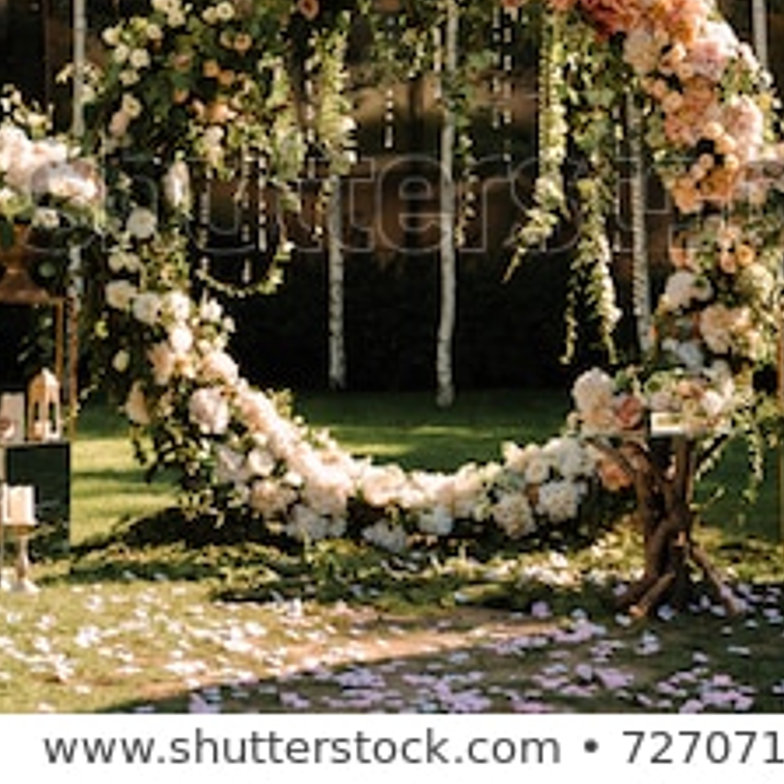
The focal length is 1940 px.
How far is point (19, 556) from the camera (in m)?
6.832
